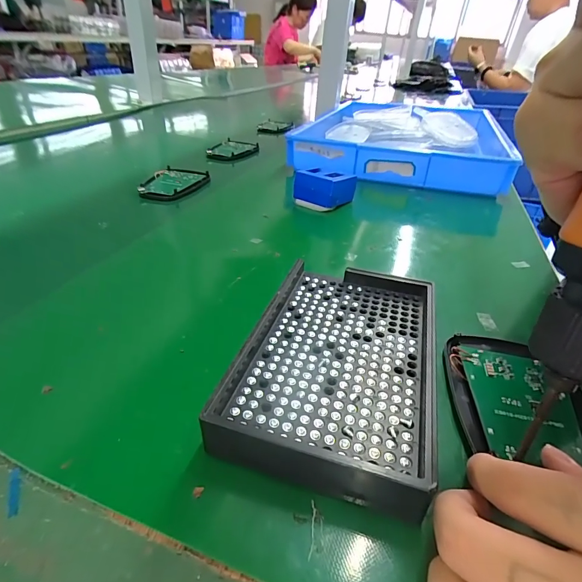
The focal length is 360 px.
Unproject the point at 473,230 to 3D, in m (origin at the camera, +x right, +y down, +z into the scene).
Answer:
(0.227, -0.076, 0.446)

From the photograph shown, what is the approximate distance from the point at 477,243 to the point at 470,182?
3.01 inches

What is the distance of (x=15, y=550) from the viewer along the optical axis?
0.401 ft

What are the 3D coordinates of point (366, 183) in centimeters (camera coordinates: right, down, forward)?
(10.0, -14.4, 47.9)

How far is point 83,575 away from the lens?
117 millimetres

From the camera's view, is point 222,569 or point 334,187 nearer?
point 222,569

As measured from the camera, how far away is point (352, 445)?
0.14 m

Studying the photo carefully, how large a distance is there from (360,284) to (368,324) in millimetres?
40

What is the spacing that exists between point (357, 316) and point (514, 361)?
87 millimetres

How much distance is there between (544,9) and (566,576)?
8.477ft

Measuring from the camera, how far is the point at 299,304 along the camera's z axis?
221 millimetres

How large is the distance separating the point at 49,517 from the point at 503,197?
0.50 metres

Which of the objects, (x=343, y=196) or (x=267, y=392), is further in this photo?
(x=343, y=196)

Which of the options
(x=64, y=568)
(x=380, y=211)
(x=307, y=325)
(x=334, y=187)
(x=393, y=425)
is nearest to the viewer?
(x=64, y=568)

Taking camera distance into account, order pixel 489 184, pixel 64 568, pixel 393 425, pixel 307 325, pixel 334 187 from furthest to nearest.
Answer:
pixel 489 184 > pixel 334 187 > pixel 307 325 > pixel 393 425 > pixel 64 568

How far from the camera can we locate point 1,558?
120 mm

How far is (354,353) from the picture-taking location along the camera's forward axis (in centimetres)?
18.7

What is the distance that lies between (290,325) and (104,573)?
129 millimetres

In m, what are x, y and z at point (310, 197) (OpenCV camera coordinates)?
(0.021, -0.101, 0.387)

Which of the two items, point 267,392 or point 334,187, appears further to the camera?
point 334,187

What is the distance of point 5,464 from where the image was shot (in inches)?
5.81

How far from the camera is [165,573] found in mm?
118

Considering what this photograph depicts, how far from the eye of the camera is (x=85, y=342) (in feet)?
2.57
